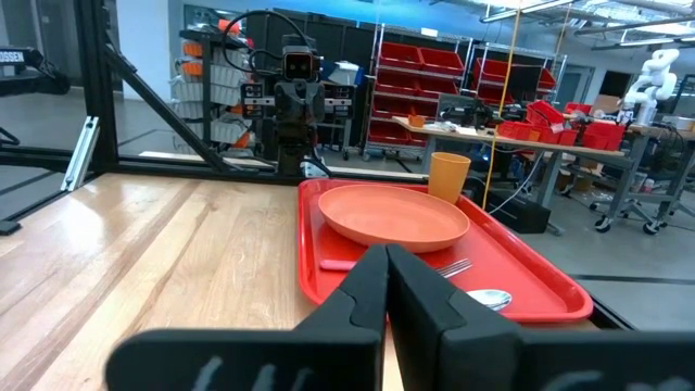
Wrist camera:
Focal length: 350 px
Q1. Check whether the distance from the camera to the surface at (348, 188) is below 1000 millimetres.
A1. yes

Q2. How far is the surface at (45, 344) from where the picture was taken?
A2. about 285 millimetres

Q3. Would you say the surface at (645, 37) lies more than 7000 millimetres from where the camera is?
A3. no

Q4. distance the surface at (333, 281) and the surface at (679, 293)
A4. about 2899 millimetres

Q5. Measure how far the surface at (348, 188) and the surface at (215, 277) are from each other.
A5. about 309 millimetres

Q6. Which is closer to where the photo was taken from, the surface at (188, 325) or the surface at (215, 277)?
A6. the surface at (188, 325)

